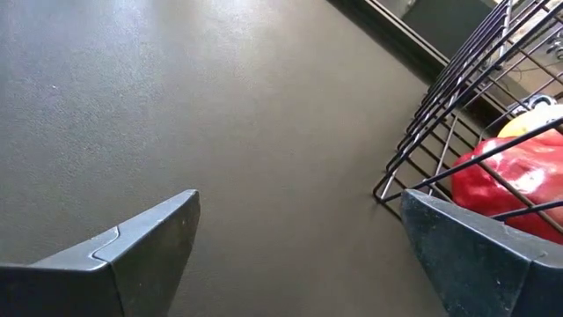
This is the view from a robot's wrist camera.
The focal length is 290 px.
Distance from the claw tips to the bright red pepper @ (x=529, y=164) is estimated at 5 inches.
